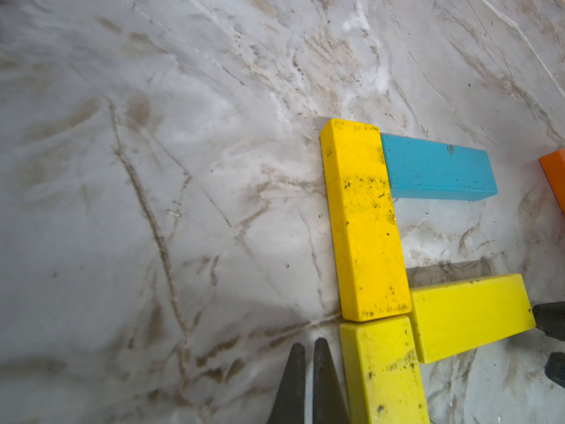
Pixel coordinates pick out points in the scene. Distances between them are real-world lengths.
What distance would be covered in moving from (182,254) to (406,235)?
0.379 feet

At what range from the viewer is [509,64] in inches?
8.98

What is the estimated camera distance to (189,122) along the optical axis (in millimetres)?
111

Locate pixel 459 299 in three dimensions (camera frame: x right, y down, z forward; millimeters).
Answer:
(89, 41, 112)

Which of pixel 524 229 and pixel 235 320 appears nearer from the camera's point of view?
pixel 235 320

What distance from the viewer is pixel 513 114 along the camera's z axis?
0.21 metres

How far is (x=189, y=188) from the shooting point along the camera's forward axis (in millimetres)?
103

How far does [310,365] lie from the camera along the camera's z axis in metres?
0.10

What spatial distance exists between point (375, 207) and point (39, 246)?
0.417 feet

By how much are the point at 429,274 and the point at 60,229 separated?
167 millimetres

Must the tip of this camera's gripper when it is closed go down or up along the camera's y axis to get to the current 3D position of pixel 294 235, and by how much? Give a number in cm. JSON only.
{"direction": "up", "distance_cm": 4.3}

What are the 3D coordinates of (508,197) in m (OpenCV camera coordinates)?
(0.175, -0.010, 0.171)

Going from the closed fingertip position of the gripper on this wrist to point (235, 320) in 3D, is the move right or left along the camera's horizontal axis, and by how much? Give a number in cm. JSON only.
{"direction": "left", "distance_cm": 2.6}

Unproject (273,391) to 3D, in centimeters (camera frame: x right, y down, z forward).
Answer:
(-0.3, 6.5, 9.1)

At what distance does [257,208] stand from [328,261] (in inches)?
1.60

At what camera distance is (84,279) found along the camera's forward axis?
8.5cm

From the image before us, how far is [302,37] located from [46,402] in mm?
186

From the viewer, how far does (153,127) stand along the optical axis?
0.10 m

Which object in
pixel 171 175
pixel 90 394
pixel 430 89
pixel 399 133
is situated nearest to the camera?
pixel 90 394

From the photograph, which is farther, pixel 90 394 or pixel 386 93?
pixel 386 93

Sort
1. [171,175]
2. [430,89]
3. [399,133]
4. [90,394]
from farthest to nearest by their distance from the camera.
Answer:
[430,89]
[399,133]
[171,175]
[90,394]

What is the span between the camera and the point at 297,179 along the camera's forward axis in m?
0.12

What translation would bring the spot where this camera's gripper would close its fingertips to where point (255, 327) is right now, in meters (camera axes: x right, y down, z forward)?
(-0.018, -0.010, 0.002)

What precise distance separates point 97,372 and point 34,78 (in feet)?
0.33

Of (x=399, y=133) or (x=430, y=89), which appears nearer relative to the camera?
(x=399, y=133)

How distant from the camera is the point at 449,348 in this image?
103 mm

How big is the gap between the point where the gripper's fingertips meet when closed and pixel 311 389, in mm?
16
